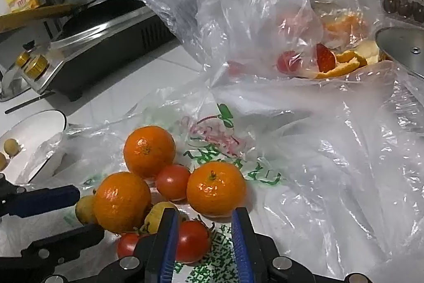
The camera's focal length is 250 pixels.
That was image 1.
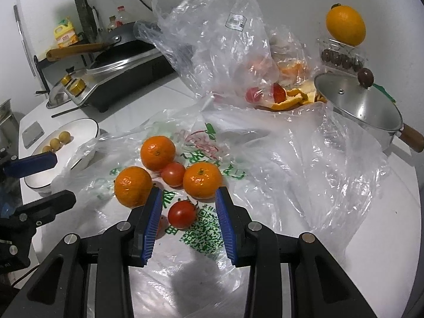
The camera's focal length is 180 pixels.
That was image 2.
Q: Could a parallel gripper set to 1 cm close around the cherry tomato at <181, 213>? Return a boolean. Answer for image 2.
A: false
